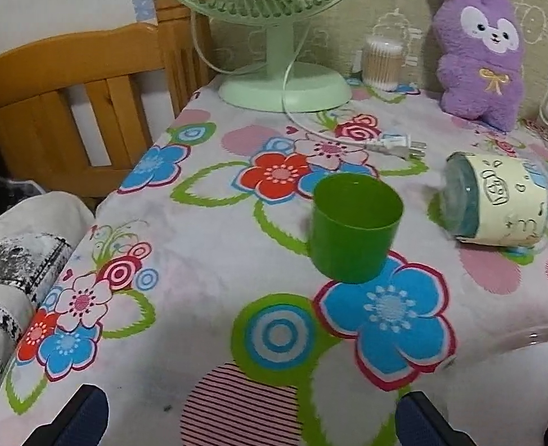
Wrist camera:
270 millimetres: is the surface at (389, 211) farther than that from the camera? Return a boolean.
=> false
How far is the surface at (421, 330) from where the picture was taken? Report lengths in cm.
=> 17.7 centimetres
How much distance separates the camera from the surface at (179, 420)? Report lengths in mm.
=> 139 millimetres
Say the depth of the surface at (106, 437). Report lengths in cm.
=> 12.9 centimetres
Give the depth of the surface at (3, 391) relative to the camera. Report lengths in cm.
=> 13.9 centimetres
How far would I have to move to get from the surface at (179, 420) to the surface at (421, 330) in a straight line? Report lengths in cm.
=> 13.9 centimetres
